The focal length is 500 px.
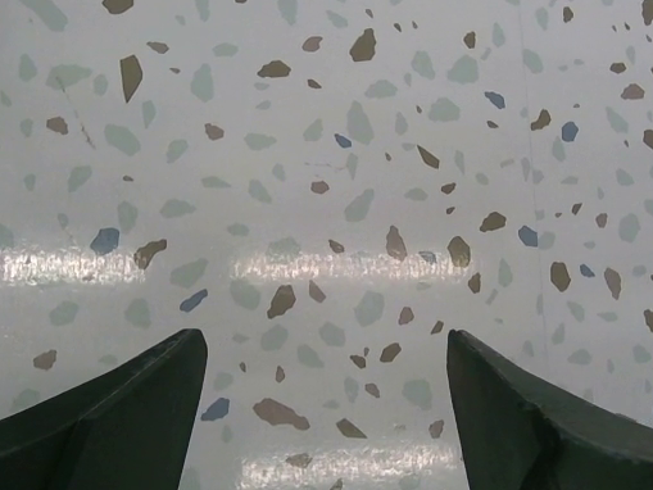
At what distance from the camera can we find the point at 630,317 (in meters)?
0.316

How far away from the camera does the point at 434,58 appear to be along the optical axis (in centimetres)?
31.7

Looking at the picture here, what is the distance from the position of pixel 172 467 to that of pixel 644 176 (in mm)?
352

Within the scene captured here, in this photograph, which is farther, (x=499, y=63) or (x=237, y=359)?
(x=499, y=63)

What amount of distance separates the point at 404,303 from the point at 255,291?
0.085 metres

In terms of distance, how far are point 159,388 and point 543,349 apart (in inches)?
10.09

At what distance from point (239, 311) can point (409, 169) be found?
130 millimetres

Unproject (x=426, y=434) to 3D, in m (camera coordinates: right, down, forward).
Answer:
(0.057, 0.107, 0.278)

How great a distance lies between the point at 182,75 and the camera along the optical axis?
0.283m

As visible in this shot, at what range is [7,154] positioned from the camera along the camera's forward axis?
0.259m

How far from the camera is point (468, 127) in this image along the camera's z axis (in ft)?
1.031

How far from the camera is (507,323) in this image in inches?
11.74

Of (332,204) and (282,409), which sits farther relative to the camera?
(332,204)

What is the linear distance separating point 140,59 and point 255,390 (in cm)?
19.0

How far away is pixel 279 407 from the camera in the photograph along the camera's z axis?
26.5 centimetres

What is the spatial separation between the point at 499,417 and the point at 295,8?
0.277 metres

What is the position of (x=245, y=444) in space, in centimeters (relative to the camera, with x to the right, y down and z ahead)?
(-4.2, 10.4, 25.9)

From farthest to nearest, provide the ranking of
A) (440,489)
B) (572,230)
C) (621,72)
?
(621,72), (572,230), (440,489)

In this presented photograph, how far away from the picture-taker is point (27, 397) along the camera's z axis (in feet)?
0.798

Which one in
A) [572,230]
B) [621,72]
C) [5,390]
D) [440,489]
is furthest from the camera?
[621,72]

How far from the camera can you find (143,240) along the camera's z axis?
0.870ft

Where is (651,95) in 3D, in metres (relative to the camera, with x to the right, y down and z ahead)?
(0.234, -0.108, 0.348)

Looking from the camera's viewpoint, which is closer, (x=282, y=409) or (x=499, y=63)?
(x=282, y=409)
